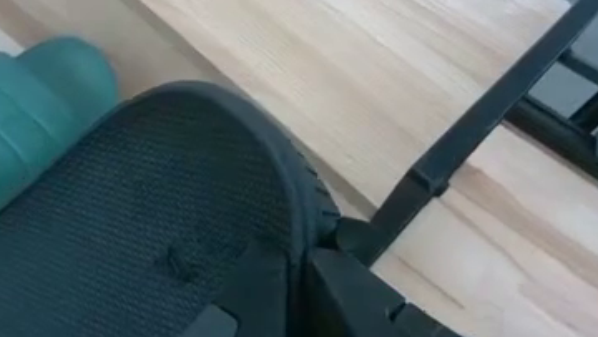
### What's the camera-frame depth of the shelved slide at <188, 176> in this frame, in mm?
127 mm, roughly.

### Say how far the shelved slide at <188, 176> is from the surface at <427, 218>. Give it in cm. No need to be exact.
roughly 30 cm

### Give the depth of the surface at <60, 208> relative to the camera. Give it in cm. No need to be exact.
Looks like 14 cm.

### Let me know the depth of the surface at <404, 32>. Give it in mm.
Estimated at 280 mm.

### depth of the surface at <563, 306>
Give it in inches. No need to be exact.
I'd say 15 in.

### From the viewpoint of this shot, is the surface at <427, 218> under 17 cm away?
Nope.

